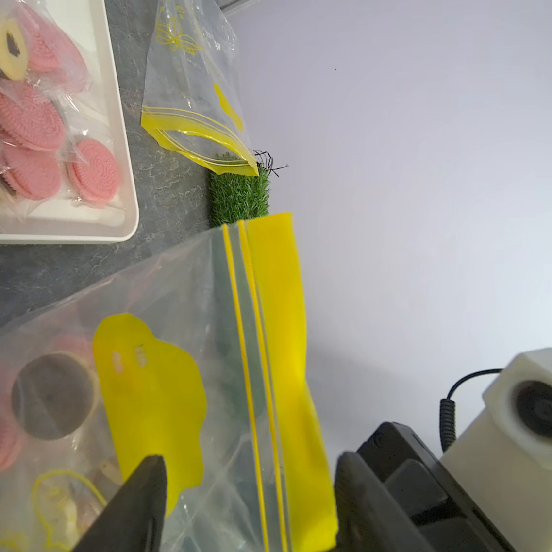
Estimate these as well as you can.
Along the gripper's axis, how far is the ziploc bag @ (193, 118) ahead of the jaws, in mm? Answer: 337 mm
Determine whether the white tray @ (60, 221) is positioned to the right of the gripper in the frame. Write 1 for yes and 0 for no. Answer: 0
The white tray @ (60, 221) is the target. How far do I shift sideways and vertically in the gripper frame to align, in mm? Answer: 132 mm to the left; 21 mm up
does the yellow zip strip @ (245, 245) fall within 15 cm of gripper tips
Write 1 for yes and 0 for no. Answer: 1
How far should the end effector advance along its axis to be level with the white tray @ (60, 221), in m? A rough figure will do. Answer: 0.17 m
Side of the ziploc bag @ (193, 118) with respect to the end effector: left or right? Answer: left
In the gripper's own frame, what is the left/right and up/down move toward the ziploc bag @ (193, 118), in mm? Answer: 55 mm to the left; 81 mm up
